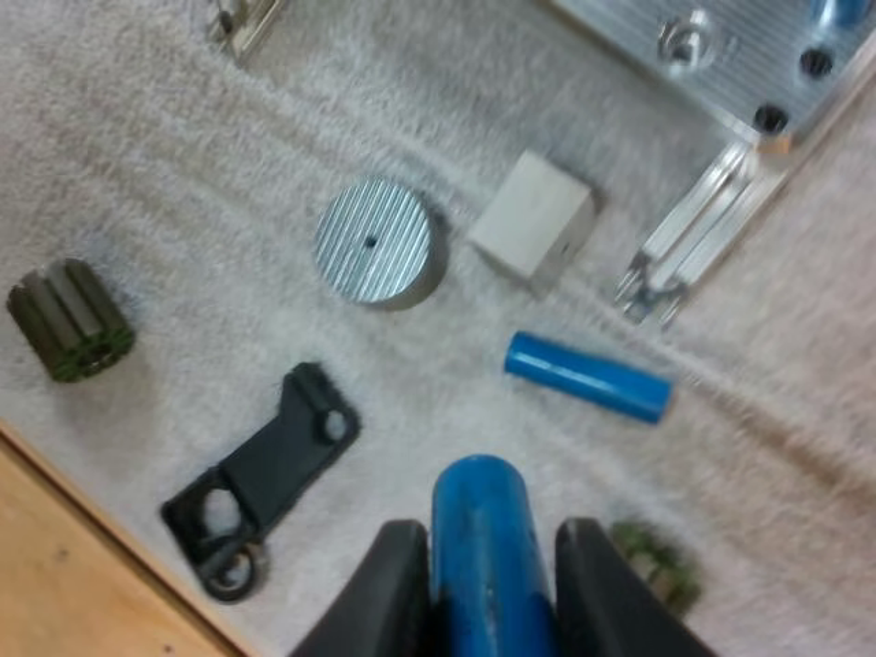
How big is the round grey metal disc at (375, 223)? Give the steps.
True span ≈ 5.2 cm
Edge pixels: (375, 178), (375, 304)
Apparent span = 304 − 178 = 126 px
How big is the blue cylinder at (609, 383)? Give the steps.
True span ≈ 6.4 cm
Edge pixels: (510, 348), (668, 405)
Apparent span = √((668 − 510)² + (405 − 348)²) = 168 px
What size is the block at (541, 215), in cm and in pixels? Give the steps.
True span ≈ 4.2 cm
Edge pixels: (504, 271), (568, 176)
Apparent span = √((568 − 504)² + (271 − 176)²) = 115 px
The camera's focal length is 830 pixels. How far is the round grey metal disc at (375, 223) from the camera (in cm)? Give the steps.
Depth = focal length × true span ÷ apparent span = 830 × 5.2 ÷ 126 = 34.3 cm
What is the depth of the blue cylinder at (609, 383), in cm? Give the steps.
Depth = focal length × true span ÷ apparent span = 830 × 6.4 ÷ 168 = 31.6 cm
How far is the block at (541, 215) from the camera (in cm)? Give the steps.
Depth = focal length × true span ÷ apparent span = 830 × 4.2 ÷ 115 = 30.3 cm
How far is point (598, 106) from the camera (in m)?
0.34
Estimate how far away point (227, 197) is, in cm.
38.4
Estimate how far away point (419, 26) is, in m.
0.37
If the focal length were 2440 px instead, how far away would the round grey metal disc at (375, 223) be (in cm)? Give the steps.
Depth = focal length × true span ÷ apparent span = 2440 × 5.2 ÷ 126 = 100.7 cm
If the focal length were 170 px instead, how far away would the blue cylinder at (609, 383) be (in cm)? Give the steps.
Depth = focal length × true span ÷ apparent span = 170 × 6.4 ÷ 168 = 6.5 cm
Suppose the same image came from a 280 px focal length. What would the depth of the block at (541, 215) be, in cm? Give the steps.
Depth = focal length × true span ÷ apparent span = 280 × 4.2 ÷ 115 = 10.2 cm
